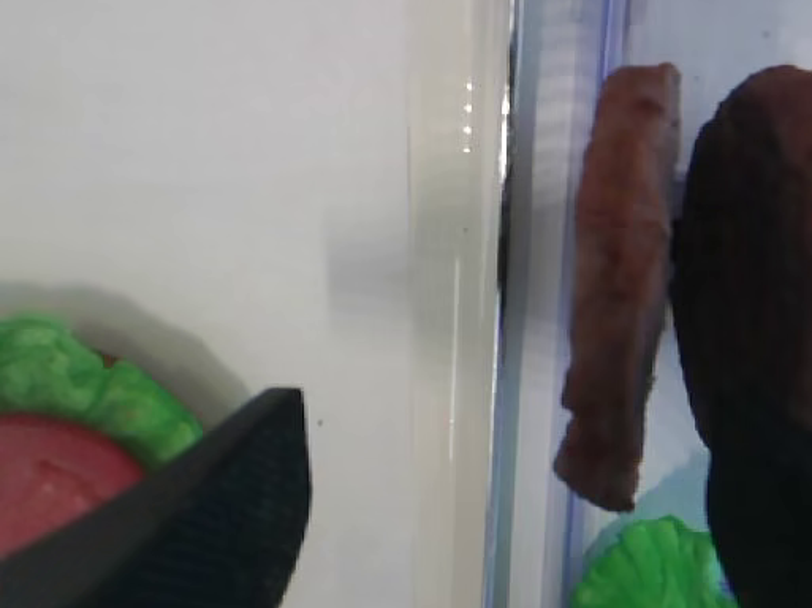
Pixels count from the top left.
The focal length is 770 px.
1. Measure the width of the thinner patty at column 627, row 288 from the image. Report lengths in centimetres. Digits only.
1.5
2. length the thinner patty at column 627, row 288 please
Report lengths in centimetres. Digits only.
8.3
